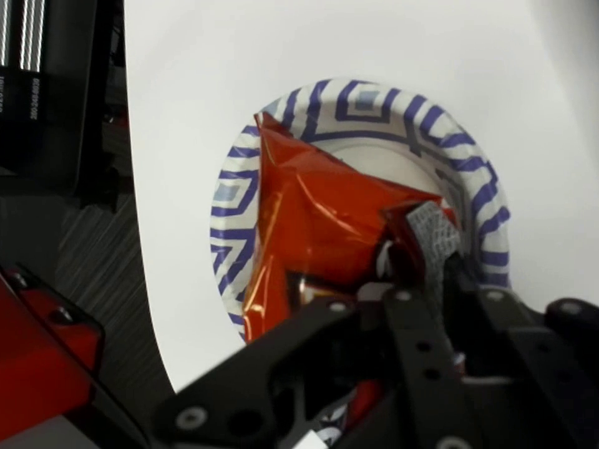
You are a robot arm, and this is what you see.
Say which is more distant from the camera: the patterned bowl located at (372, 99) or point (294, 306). That would be the patterned bowl located at (372, 99).
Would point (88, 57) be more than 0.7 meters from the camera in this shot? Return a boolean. false
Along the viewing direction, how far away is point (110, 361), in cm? It's 170.8 centimeters away.
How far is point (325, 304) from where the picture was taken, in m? 0.120 meters, roughly.
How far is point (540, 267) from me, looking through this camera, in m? Maybe 0.195 meters.
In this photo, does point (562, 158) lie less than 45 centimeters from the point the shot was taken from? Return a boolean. true
